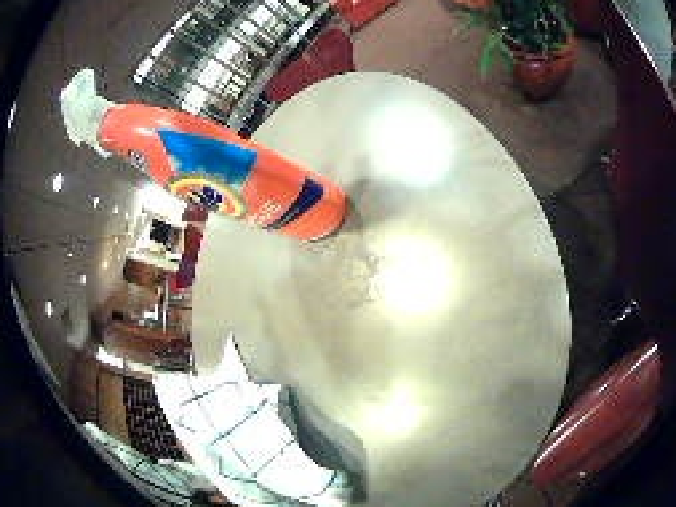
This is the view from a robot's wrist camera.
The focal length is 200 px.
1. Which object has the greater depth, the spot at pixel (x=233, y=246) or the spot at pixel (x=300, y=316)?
the spot at pixel (x=233, y=246)
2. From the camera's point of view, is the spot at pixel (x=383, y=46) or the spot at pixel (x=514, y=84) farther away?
the spot at pixel (x=383, y=46)
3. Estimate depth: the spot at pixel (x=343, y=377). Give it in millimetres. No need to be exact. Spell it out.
one hundred sixty-eight millimetres
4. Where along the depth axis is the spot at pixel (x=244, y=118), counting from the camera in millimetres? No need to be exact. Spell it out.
three thousand eighty-nine millimetres
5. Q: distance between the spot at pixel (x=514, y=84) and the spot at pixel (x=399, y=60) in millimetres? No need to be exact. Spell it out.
one thousand one hundred fifty-one millimetres
